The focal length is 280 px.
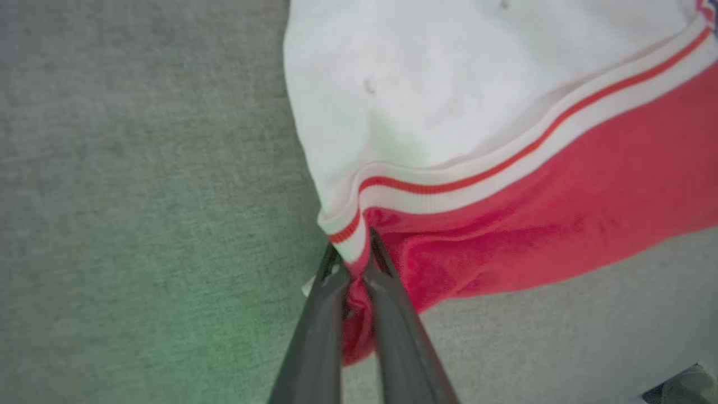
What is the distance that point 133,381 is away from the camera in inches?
3.28

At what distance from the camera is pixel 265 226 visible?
3.15 inches

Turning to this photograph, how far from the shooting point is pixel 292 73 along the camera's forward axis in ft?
0.235

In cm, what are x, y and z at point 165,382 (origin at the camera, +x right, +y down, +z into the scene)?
(-6.3, 6.2, 8.5)

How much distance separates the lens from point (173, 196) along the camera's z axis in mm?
75

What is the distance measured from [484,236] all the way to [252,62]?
89 mm

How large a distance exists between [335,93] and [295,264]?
51 mm

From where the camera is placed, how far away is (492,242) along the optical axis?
0.307ft

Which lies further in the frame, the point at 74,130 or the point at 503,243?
the point at 503,243

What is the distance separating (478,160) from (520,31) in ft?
0.130

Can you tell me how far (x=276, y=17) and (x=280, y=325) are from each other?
0.299ft

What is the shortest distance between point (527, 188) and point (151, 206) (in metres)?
0.115

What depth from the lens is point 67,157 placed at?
69 millimetres

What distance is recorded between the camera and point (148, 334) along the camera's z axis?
3.17 inches

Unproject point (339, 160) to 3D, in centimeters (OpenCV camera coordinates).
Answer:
(-0.5, -0.9, 7.4)

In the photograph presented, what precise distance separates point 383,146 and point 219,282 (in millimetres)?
63

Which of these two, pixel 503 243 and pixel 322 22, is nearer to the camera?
pixel 322 22

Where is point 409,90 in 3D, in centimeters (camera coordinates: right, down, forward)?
(1.4, -2.8, 7.4)

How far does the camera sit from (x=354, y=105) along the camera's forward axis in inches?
2.84

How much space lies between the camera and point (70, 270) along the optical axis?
0.074 m
